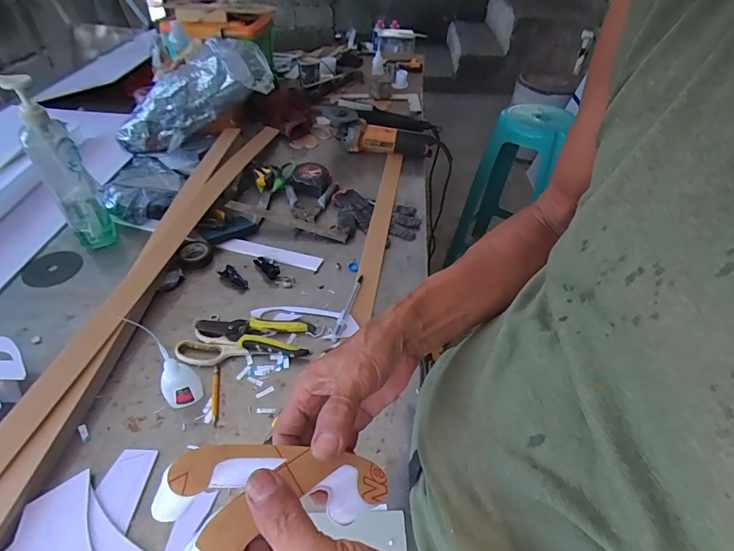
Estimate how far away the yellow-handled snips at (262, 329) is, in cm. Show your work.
Edge pixels: (194, 326), (314, 334)
True size across the view ≈ 18.2 cm
Apparent size = √((314 - 194)² + (334 - 326)²) = 120 px
Focal length ≈ 400 px
Depth = focal length × true size / apparent size = 400 × 18.2 / 120 = 60.7 cm
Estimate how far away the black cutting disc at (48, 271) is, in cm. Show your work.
Edge pixels: (21, 277), (83, 261)
True size across the view ≈ 11.1 cm
Apparent size = √((83 - 21)² + (277 - 261)²) = 64 px
Depth = focal length × true size / apparent size = 400 × 11.1 / 64 = 69.4 cm
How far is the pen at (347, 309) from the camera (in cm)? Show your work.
Edge pixels: (360, 275), (333, 341)
True size across the view ≈ 11.8 cm
Apparent size = √((360 - 333)² + (341 - 275)²) = 71 px
Depth = focal length × true size / apparent size = 400 × 11.8 / 71 = 66.5 cm
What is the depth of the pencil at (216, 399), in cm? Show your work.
Edge pixels: (216, 365), (214, 426)
True size across the view ≈ 8.1 cm
Apparent size = √((216 - 214)² + (426 - 365)²) = 61 px
Depth = focal length × true size / apparent size = 400 × 8.1 / 61 = 53.1 cm
